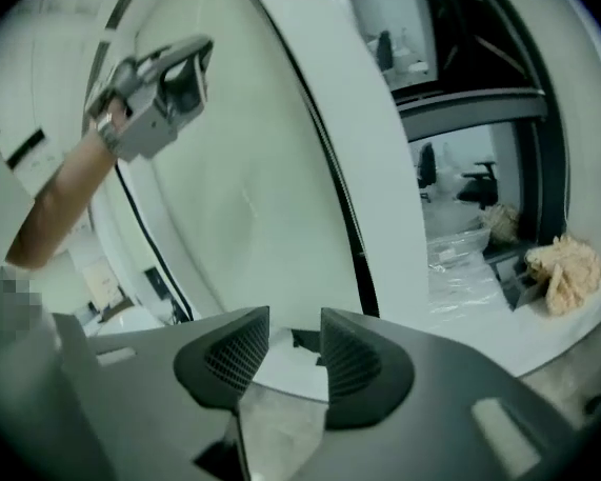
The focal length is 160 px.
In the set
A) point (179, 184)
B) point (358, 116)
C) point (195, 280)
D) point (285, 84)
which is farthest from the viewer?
point (195, 280)

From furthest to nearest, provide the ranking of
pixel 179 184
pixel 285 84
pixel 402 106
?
pixel 179 184 > pixel 402 106 > pixel 285 84

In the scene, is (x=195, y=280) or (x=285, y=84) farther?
(x=195, y=280)

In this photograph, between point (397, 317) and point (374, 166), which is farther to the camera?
point (397, 317)

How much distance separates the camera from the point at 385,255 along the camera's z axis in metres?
0.205

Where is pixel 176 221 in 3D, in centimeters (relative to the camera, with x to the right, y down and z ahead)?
(-54.2, -7.6, 58.7)

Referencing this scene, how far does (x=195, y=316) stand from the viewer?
2.136 ft

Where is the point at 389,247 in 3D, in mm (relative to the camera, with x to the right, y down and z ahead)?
(120, 11, 198)

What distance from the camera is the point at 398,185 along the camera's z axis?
0.163 m

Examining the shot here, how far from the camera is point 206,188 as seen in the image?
40.7cm

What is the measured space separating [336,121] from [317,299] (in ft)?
1.218

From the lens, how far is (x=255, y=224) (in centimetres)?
37.7

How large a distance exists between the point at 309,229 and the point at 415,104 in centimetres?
43.0

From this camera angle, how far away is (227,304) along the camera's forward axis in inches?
26.23

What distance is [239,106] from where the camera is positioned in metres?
0.263

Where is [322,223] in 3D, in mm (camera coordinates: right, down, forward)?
(42, -32, 298)

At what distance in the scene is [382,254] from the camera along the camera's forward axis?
0.676 feet

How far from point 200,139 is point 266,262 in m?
0.389

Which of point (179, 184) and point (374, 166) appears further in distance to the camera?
point (179, 184)

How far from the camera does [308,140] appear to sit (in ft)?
0.800

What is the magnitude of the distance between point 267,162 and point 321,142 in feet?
0.383

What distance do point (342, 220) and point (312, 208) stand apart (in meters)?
0.061

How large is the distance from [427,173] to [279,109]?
10.169 ft
